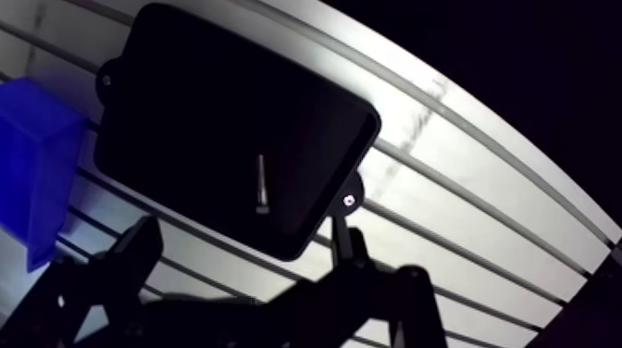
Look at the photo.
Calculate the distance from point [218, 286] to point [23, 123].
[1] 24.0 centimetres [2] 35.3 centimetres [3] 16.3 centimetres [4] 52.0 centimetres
[1]
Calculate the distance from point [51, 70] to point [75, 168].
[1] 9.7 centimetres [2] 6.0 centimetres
[1]
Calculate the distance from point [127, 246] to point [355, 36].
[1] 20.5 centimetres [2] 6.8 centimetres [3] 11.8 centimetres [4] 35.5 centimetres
[1]
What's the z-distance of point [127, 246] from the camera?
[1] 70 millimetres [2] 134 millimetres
[2]
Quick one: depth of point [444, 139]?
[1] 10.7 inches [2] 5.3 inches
[1]
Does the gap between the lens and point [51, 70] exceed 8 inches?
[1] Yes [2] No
[1]
